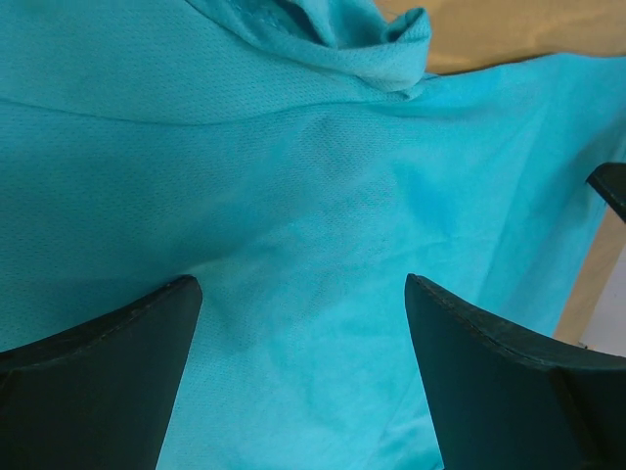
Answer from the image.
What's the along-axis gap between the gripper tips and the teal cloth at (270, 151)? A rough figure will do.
34 mm
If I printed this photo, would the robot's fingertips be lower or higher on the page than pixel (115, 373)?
higher
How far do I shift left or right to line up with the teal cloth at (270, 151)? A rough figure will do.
11 mm left
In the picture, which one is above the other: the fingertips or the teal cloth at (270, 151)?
the teal cloth at (270, 151)
